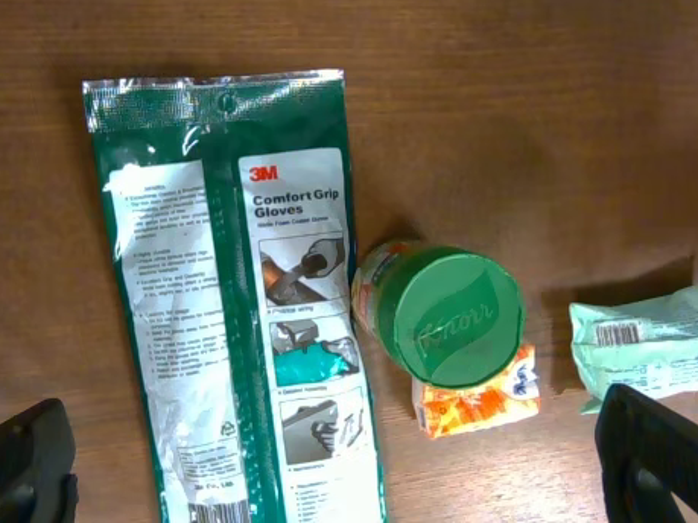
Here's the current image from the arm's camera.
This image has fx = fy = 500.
(1) If the photo were cut along a vertical line running between the green-lidded jar and the packet near column 222, row 152, which piece would hold the packet near column 222, row 152, the left or right one?
A) right B) left
Solution: B) left
(2) Suppose the green-lidded jar is centered in the frame; which way should the camera turn to center the packet near column 222, row 152 instead, right or left?
A) right B) left
Solution: B) left
